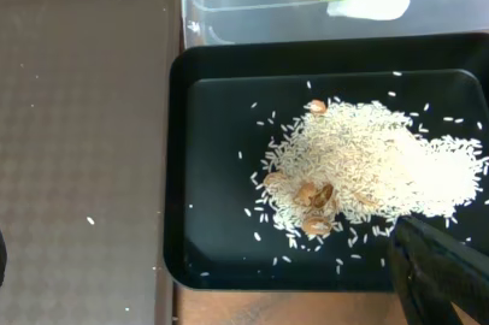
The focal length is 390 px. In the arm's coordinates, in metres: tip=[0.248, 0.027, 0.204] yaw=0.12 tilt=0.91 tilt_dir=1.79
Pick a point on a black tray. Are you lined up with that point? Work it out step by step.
Black tray: at (464, 70)
Where the gripper would land if lowered vertically: (223, 288)
Offset right in the image: about 0.211 m
Offset up in the image: about 0.172 m
Image right, in the arm's axes = (cos(yaw), sin(yaw)) = (cos(0.12), sin(0.12)) = (0.993, 0.120)
Image up, in the arm's axes = (-sin(yaw), cos(yaw)) = (-0.120, 0.993)
Move = offset right * image right + offset up * image up = 0.211 * (0.993, 0.120) + 0.172 * (-0.120, 0.993) = (0.189, 0.196) m
Goal = tip + move = (0.248, 0.027) + (0.189, 0.196) = (0.437, 0.223) m
Length of the move = sqrt(0.189^2 + 0.196^2) = 0.272 m
Lined up (within 0.02 m)? 0.272 >= 0.02, so no
